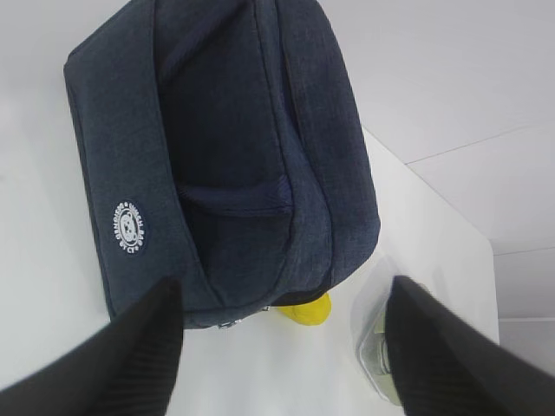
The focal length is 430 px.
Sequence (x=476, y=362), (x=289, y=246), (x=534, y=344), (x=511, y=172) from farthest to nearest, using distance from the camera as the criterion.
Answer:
(x=534, y=344)
(x=511, y=172)
(x=289, y=246)
(x=476, y=362)

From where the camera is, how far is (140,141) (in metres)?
0.266

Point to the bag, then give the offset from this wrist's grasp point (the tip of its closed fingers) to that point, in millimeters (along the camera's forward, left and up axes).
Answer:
[226, 156], offset (112, 30, 52)

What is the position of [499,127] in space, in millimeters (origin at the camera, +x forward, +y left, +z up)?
(610, -315, 94)

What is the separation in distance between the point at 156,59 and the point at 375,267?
0.431 m

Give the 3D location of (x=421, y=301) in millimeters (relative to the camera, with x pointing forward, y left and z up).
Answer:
(100, -33, -25)

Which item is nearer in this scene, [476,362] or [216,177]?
[476,362]

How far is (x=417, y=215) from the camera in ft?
2.347

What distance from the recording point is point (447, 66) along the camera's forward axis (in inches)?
20.98

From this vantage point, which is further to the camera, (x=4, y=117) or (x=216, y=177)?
(x=4, y=117)

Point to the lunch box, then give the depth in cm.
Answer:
(375,347), 53.1 cm

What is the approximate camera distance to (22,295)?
0.949 ft

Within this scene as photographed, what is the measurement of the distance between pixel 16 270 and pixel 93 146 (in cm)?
9.9

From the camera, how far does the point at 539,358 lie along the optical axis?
123.6 cm

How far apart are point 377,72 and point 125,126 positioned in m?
0.383

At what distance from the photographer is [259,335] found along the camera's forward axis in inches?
16.57

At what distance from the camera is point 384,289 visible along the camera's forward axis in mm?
594

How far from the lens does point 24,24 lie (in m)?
0.334

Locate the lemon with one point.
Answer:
(305, 308)

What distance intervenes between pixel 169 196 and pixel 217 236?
37 mm
